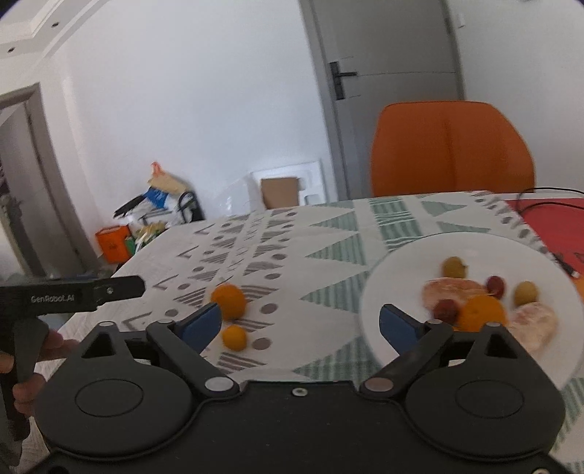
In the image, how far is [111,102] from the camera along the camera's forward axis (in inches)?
62.31

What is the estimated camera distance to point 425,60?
1.203 m

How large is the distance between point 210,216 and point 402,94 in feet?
5.100

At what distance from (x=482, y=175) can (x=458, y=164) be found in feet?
0.253

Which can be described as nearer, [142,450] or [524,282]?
[142,450]

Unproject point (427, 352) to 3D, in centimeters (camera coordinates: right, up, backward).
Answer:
(3.7, -3.2, -6.8)

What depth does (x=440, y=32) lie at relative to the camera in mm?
1085

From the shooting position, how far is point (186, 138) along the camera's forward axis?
1.686m

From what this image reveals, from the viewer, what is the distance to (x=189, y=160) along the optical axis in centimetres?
176.2

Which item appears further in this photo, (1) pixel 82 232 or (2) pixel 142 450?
(1) pixel 82 232

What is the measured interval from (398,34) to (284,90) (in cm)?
77.3

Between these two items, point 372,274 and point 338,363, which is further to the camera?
point 372,274

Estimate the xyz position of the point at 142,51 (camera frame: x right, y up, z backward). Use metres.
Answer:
(-1.147, 1.383, -1.378)

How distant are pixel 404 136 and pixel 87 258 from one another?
9.437 ft

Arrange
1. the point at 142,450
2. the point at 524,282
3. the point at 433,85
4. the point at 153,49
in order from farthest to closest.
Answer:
the point at 153,49
the point at 433,85
the point at 524,282
the point at 142,450

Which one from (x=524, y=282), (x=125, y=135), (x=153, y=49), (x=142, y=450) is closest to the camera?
(x=142, y=450)

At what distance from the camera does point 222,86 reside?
4.862 feet

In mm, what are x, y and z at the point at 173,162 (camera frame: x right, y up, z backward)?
(-924, 573, -1785)

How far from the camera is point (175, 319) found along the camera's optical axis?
28.8 centimetres

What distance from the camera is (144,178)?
6.170 feet

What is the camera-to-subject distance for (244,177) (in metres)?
1.644

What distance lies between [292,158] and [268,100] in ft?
1.313

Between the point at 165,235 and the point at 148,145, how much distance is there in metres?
1.624
